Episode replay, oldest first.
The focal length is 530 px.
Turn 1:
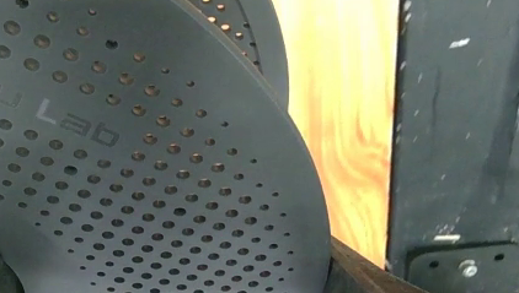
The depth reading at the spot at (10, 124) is 8.4 centimetres.
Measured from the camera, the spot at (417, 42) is 28.6 centimetres away.
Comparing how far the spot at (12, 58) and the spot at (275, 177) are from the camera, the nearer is the spot at (12, 58).
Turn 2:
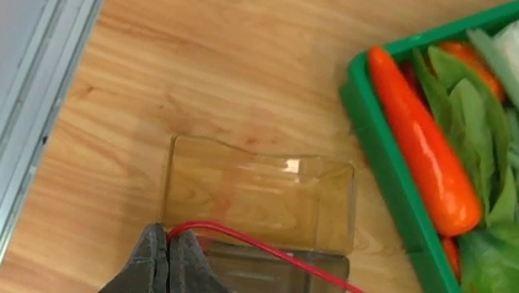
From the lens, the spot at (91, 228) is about 45.2 centimetres away.
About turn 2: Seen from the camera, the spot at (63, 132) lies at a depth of 46.2 centimetres.
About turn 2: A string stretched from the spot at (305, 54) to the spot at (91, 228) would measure 27.1 centimetres.
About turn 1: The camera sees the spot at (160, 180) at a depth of 9.6 centimetres.
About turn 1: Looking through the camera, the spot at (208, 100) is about 8.7 centimetres away.
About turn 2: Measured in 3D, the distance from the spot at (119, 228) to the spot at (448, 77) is 32.0 centimetres.
